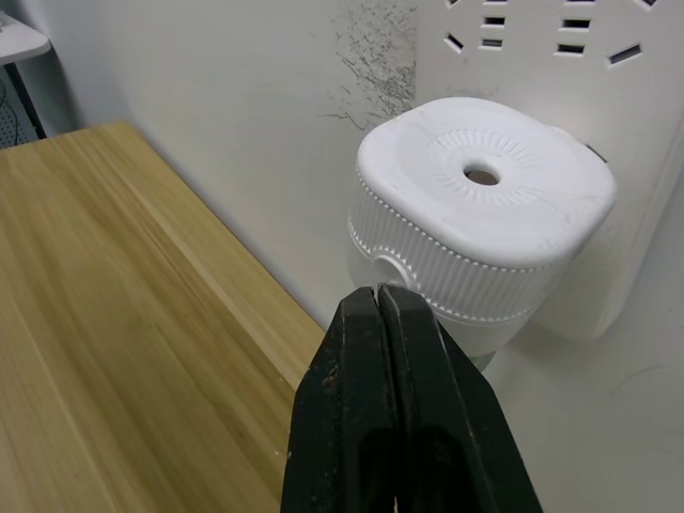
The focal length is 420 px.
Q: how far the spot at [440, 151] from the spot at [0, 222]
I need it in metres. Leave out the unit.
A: 0.459
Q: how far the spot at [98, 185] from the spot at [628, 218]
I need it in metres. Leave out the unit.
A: 0.494
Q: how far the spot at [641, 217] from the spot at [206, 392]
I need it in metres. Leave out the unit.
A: 0.292
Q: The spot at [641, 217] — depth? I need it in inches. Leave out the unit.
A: 5.1
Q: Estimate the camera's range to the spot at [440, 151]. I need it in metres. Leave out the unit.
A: 0.108
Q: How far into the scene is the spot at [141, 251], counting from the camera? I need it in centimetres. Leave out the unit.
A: 39.9
